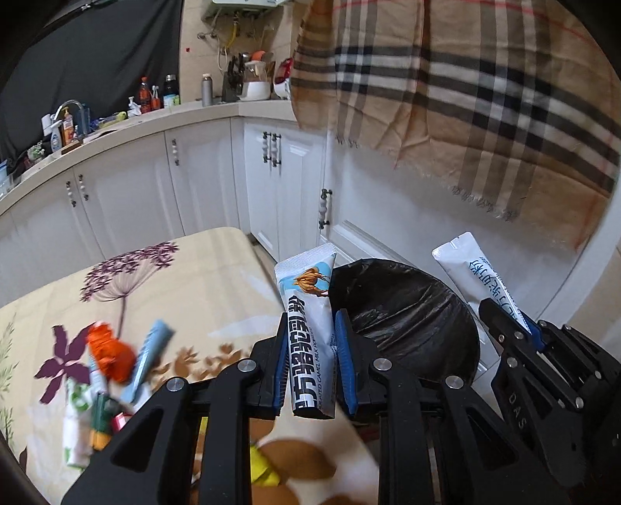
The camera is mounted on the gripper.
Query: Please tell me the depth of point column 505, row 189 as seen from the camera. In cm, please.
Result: 22.6
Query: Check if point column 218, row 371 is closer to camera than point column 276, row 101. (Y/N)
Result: Y.
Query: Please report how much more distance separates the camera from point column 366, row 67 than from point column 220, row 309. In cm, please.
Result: 8.5
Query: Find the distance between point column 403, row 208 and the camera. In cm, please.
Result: 43.8
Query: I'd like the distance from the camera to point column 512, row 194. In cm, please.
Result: 22.1
